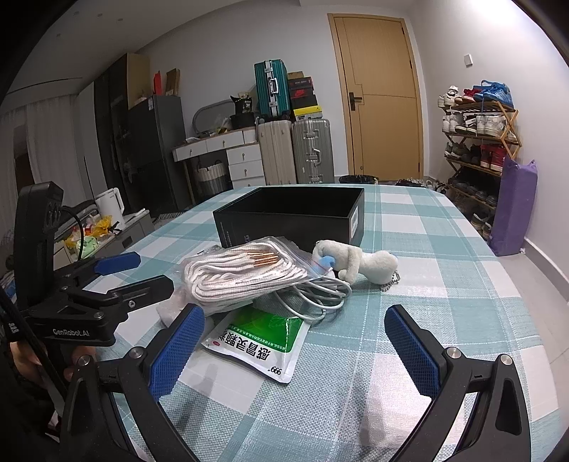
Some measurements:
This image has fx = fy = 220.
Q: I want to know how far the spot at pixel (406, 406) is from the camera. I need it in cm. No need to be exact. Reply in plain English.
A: 10cm, roughly.
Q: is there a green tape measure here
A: no
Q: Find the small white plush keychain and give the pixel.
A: (356, 261)
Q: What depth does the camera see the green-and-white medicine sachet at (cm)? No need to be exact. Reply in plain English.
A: Around 16cm.
